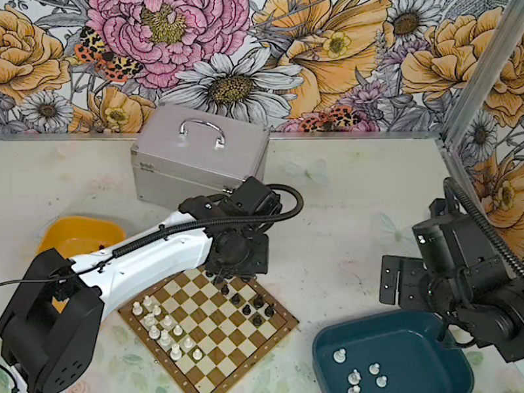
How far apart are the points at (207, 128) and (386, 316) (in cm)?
48.3
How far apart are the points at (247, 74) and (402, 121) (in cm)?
43.6
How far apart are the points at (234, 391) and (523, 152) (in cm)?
75.9
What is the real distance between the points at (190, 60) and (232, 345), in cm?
61.8
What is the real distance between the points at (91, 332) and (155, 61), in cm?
75.8
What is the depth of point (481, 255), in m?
0.524
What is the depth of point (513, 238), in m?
1.053
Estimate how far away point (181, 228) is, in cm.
61.4
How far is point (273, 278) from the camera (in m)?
0.996
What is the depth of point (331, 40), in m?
1.089
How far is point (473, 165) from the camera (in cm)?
121.1
